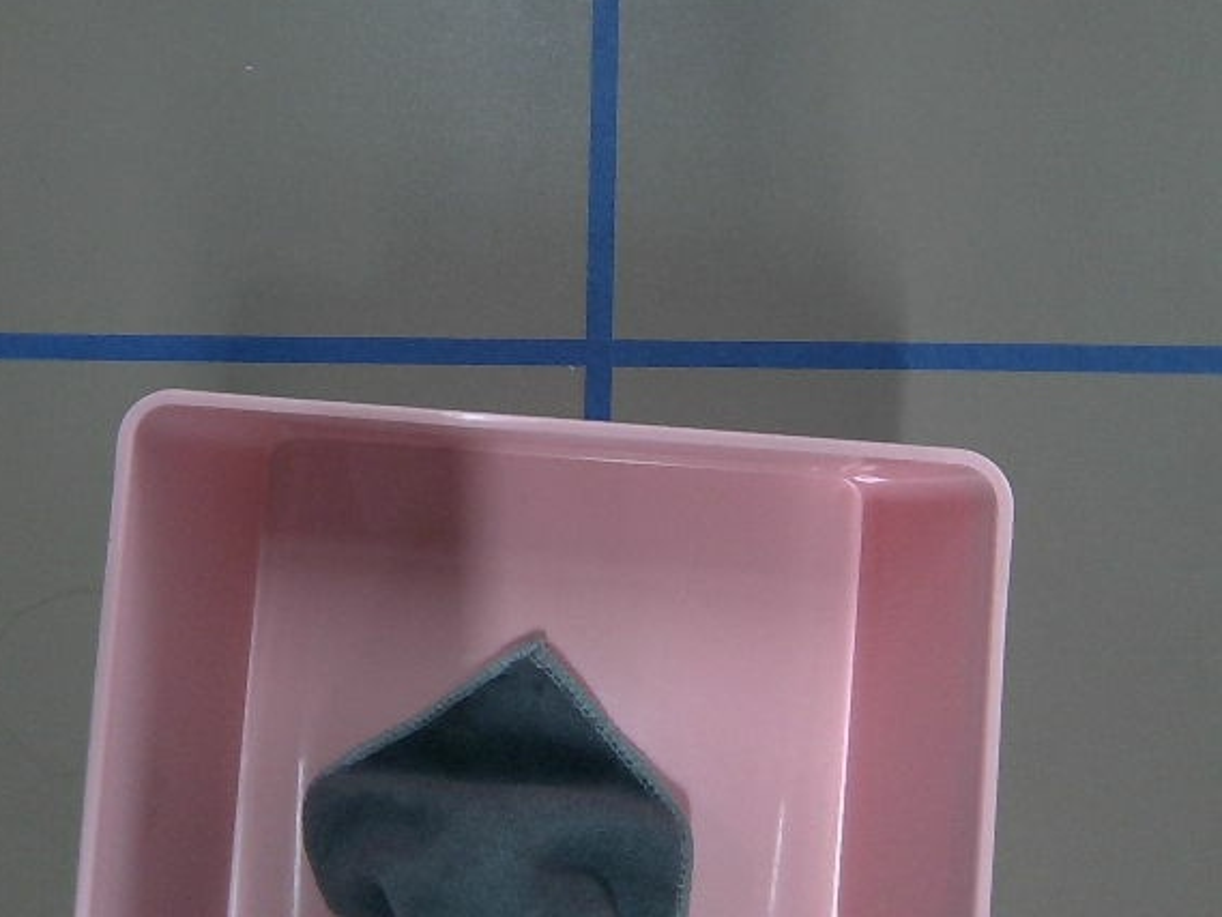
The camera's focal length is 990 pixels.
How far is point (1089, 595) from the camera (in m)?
0.37
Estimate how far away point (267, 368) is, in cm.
38.2
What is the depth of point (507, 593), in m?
0.37
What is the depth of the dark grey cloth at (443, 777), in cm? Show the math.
Real span ≈ 12.4 cm
Edges: (323, 777), (658, 777)
Span in pixels = 658 − 323 = 335 px
Distance = focal length × real span / span in pixels = 990 × 12.4 / 335 = 36.6 cm
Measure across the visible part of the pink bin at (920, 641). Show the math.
Real span ≈ 24.8 cm
Edges: (98, 652), (997, 703)
Span in pixels = √((997 − 98)² + (703 − 652)²) = 900 px
